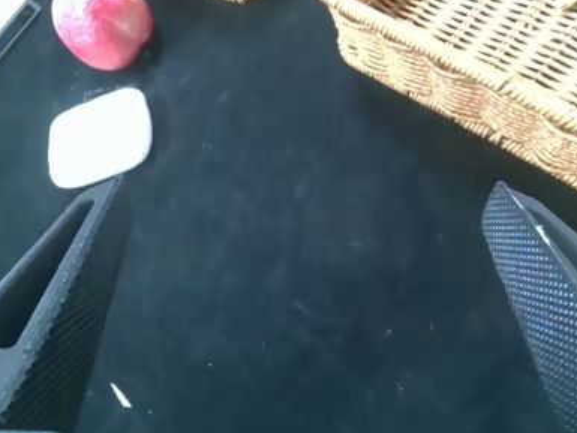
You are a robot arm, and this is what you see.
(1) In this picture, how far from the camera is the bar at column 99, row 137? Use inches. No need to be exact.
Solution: 15 in
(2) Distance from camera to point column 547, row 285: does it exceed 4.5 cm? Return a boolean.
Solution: true
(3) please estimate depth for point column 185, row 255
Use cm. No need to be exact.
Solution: 33 cm
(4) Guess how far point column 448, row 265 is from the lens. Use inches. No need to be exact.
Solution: 11 in
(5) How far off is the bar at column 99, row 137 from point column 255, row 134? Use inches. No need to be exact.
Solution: 5 in
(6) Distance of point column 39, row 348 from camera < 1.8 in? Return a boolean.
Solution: false
